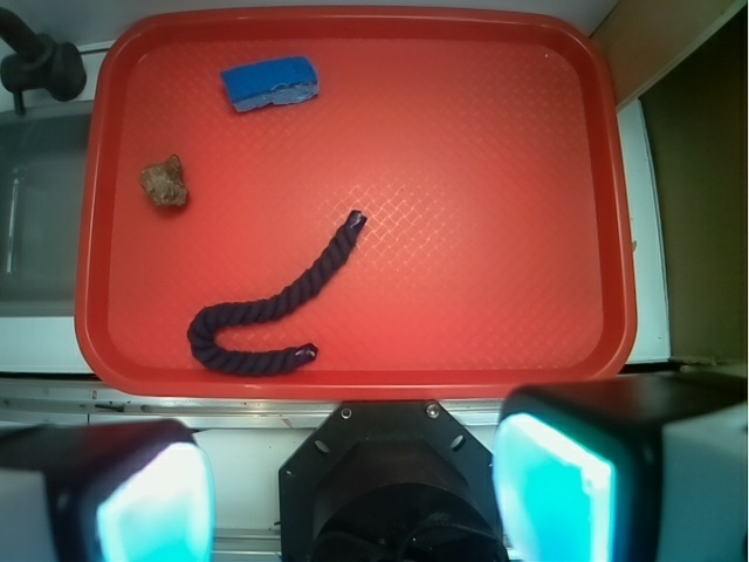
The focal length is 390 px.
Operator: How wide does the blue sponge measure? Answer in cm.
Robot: 3.1 cm.
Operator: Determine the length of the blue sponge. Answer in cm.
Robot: 6.6 cm.
